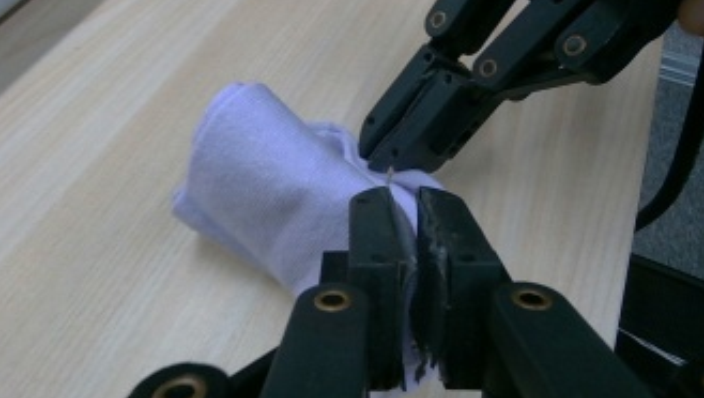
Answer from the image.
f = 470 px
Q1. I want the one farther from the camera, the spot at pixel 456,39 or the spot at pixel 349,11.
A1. spot at pixel 349,11

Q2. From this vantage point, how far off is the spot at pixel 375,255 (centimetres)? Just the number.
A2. 7.2

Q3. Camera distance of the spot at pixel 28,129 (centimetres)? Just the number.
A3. 18.1

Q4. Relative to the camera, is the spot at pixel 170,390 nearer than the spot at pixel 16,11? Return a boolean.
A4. true

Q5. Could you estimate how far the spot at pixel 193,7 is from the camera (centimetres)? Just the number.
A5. 21.7

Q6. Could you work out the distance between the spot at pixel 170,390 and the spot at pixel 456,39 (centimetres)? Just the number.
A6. 12.1

